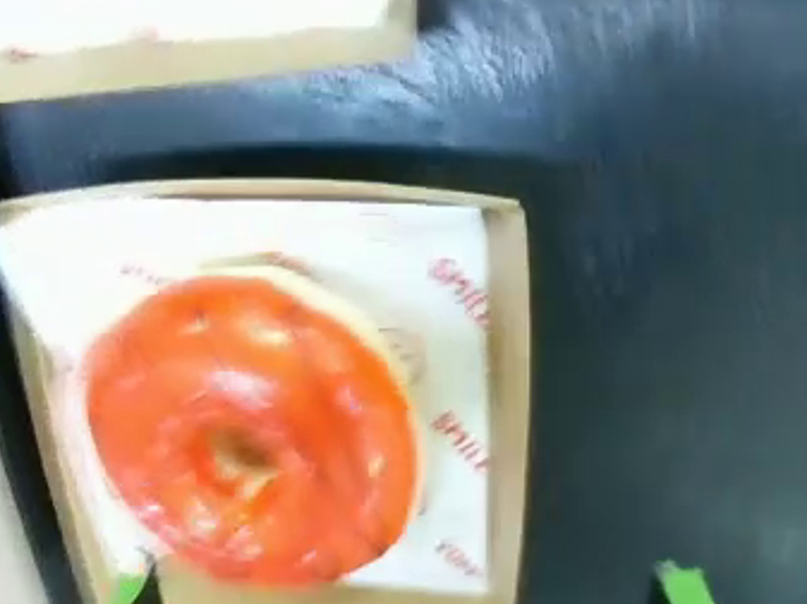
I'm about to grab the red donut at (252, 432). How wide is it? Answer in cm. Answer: Around 9.2 cm
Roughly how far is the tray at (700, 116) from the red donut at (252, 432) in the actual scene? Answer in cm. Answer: Around 13.6 cm
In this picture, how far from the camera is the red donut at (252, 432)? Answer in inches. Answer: Around 8.5 in
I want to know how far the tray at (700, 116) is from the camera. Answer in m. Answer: Around 0.196 m
